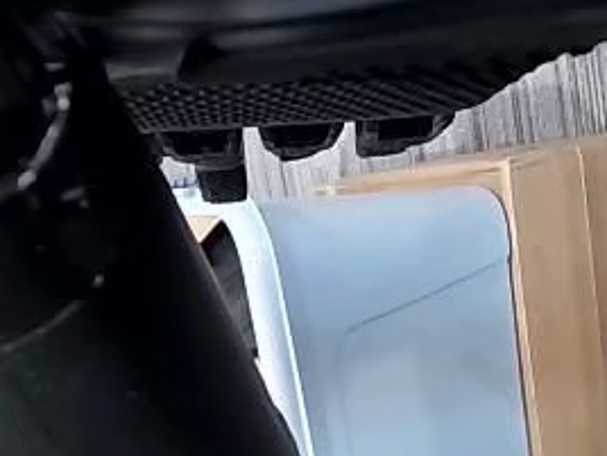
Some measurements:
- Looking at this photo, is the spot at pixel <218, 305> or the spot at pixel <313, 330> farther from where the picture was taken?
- The spot at pixel <313, 330>.
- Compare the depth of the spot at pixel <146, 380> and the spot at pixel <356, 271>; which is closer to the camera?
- The spot at pixel <146, 380>.
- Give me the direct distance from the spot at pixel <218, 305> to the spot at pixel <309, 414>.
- 496 millimeters.
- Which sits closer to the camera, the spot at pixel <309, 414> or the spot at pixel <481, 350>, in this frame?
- The spot at pixel <309, 414>.
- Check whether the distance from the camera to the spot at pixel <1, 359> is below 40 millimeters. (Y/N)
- N.
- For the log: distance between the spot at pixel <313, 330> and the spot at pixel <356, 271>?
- 63 millimeters.
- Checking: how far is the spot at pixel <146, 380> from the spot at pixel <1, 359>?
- 13 millimeters.
